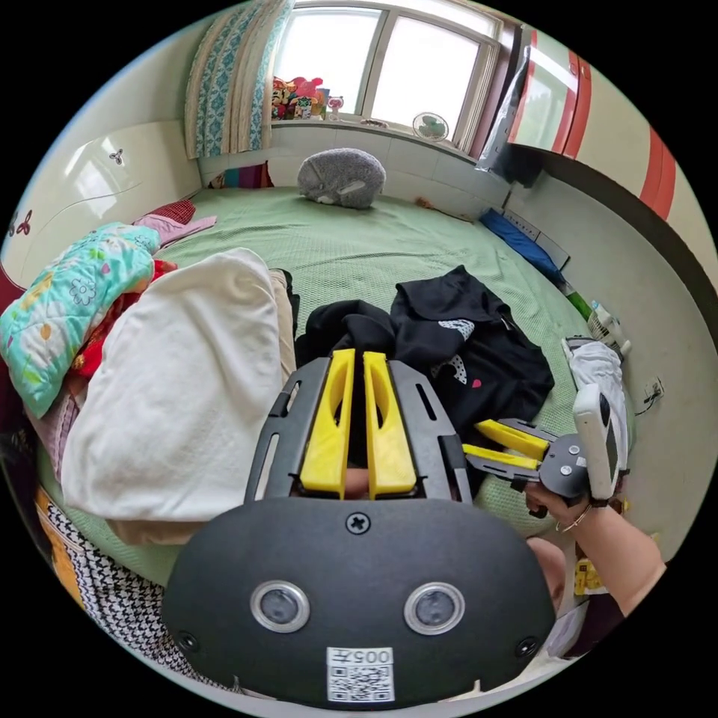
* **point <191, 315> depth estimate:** 17.9 centimeters
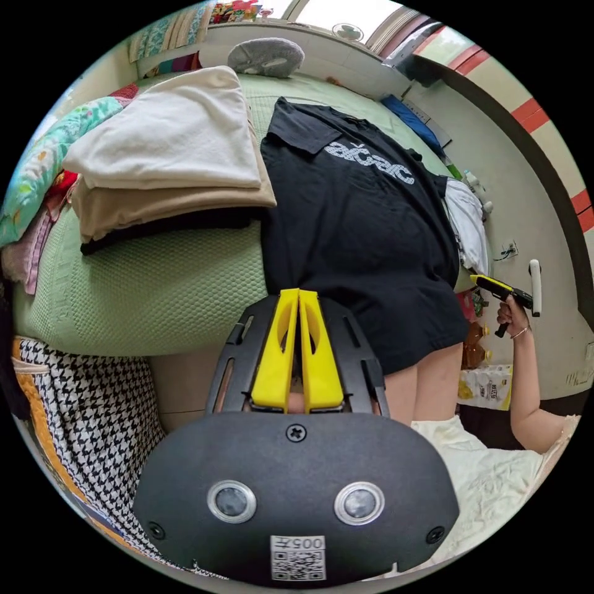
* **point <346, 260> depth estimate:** 24.8 centimeters
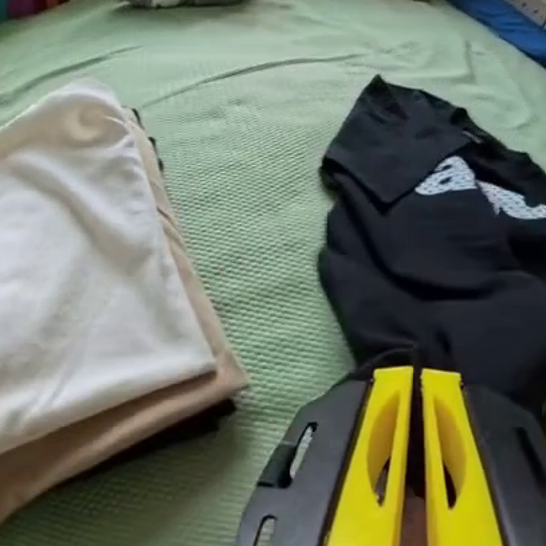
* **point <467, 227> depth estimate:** 36.6 centimeters
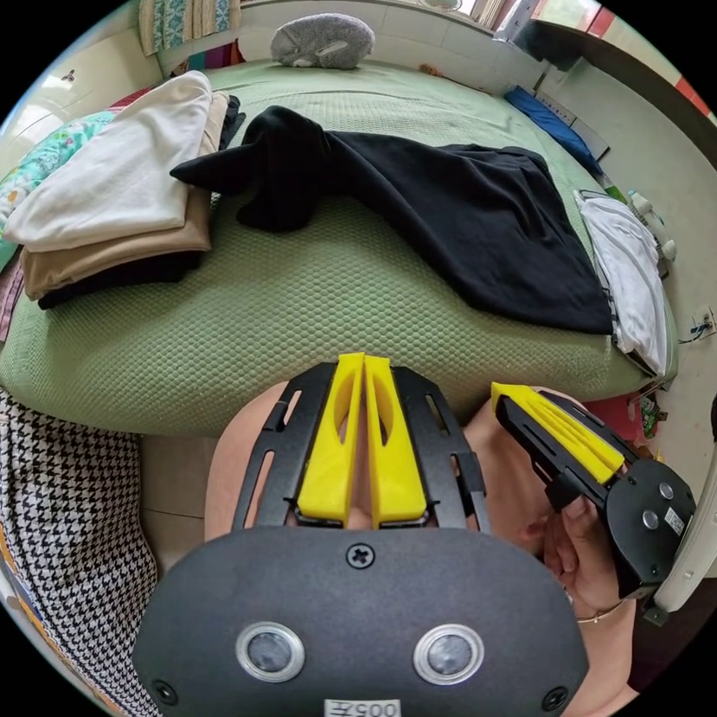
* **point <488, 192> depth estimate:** 22.8 centimeters
